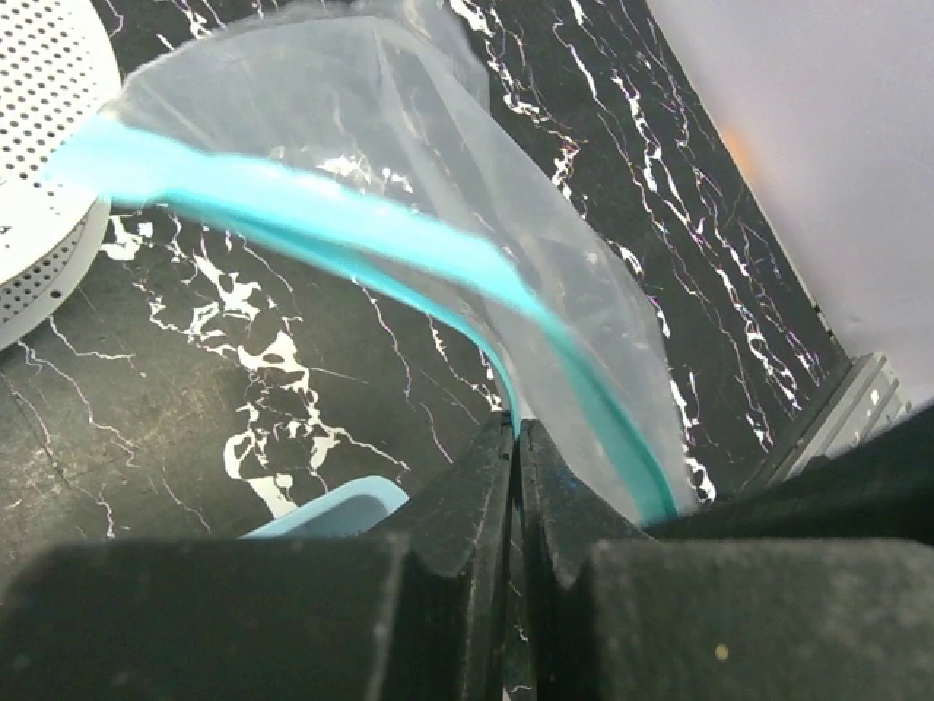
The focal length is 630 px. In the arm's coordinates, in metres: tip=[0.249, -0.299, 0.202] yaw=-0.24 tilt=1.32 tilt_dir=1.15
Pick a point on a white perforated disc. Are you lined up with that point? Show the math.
White perforated disc: at (18, 72)
Going straight down, the gripper lands at: (353, 494)
Gap right in the picture ≈ -0.132 m
Gap up in the picture ≈ 0.134 m
Picture right, in the arm's axes = (cos(yaw), sin(yaw)) = (cos(-0.24), sin(-0.24)) = (0.971, -0.238)
Picture up, in the arm's axes = (-sin(yaw), cos(yaw)) = (0.238, 0.971)
Move = gap right · picture right + gap up · picture up = -0.132 · (0.971, -0.238) + 0.134 · (0.238, 0.971) = (-0.096, 0.162) m
Goal = tip + move = (0.249, -0.299) + (-0.096, 0.162) = (0.153, -0.137) m
Distance to move = √((-0.096)² + 0.162²) = 0.188 m
Lined up (within 0.02 m)? 0.188 ≥ 0.02, so no
